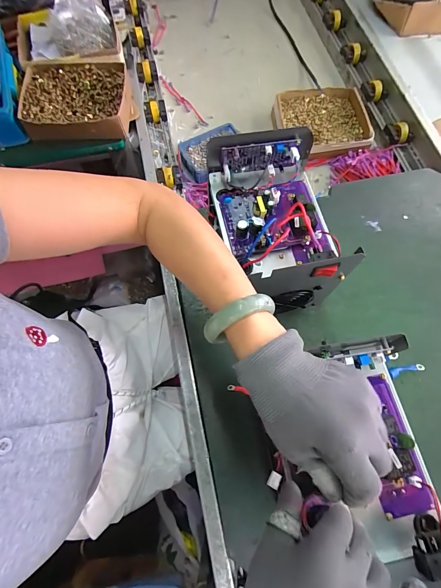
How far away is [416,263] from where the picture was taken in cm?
57.2

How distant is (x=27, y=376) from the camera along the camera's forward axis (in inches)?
9.46

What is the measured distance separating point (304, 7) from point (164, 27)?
1.523 feet

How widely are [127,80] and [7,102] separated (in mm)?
265

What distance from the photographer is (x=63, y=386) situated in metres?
0.264

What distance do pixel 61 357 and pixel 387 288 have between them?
0.537m

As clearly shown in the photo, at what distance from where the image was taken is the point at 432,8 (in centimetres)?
76.6

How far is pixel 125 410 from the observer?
1.602 ft

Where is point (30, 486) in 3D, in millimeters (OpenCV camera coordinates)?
(-143, 144, 231)

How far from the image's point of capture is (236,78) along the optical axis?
0.912m

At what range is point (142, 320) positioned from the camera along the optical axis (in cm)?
64.3

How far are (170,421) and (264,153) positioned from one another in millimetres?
496

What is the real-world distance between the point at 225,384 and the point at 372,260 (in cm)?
36.1

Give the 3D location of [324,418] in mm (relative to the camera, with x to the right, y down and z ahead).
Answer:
(74, 89, 220)

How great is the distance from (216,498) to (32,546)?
0.265 metres

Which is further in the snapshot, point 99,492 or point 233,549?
point 99,492

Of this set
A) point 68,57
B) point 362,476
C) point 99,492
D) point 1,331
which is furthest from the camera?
point 68,57

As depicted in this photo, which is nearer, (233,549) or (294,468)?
(294,468)

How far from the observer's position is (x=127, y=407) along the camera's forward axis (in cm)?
49.2

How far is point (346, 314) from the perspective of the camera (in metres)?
0.544

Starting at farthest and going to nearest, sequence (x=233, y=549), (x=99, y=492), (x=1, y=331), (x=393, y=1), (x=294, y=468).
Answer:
(x=393, y=1) → (x=99, y=492) → (x=233, y=549) → (x=294, y=468) → (x=1, y=331)

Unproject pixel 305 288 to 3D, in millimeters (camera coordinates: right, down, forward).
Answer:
(118, -8, 425)

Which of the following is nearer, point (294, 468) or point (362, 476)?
point (362, 476)
